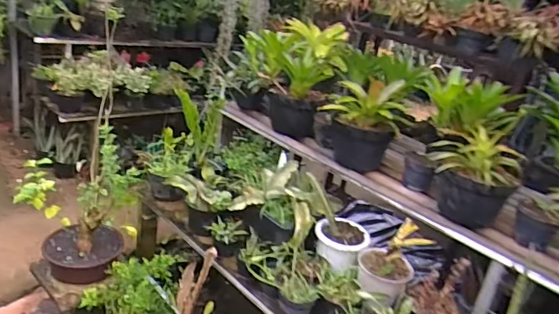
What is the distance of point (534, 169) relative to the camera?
185.5 cm

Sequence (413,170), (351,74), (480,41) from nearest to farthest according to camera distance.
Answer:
1. (413,170)
2. (480,41)
3. (351,74)

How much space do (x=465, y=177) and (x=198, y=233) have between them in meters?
0.879

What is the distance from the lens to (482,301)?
1258mm

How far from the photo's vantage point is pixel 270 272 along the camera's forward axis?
4.616ft

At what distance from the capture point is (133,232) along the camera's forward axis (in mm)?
1941

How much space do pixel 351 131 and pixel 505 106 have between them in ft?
1.539

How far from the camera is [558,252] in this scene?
118.4 centimetres

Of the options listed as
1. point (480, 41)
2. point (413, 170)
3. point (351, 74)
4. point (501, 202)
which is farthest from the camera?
point (351, 74)

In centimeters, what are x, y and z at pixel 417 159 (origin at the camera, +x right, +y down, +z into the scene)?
(42.1, 0.7, 138.5)

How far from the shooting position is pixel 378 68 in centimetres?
164.1

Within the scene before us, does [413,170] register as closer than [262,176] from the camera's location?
Yes

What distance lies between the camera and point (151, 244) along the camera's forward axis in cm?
193.4

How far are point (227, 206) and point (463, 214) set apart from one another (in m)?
0.759

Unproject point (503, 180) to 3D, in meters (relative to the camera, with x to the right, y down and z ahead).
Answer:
(0.615, 0.066, 1.245)

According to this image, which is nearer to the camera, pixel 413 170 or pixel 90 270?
pixel 413 170

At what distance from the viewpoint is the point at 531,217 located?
1.239 meters

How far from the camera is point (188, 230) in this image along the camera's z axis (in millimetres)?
1668

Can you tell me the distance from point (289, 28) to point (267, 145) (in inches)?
19.63

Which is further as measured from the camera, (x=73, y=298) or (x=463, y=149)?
(x=73, y=298)

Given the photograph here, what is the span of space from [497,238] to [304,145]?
70.9 centimetres

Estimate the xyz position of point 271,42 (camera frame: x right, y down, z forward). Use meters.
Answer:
(-0.029, -0.425, 1.670)

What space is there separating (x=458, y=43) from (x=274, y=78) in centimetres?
67.7
